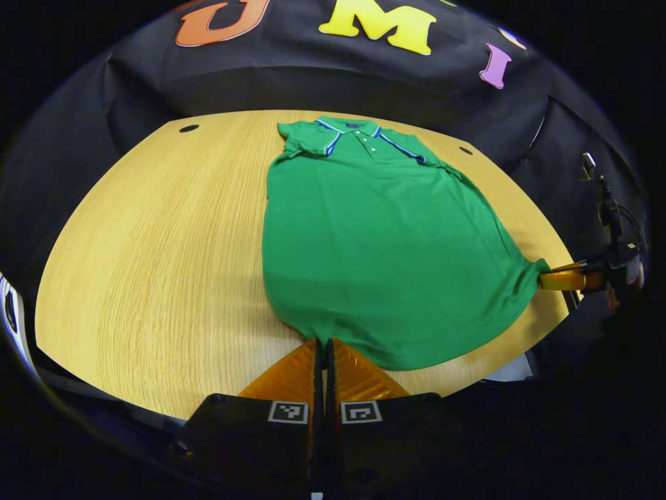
Q1. Please report the distance between the lens and point (186, 307).
A1. 0.159 m

Q2. Depth to point (463, 360), please.
A2. 0.166 m

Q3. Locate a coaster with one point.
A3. I can't tell, because I don't see any coaster.

Q4. In three-dimensional space, how far apart are the shirt at (371, 249) and point (325, 291)?
A4. 0.073 m

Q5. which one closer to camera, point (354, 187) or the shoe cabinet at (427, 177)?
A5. I can't find the shoe cabinet in this picture.

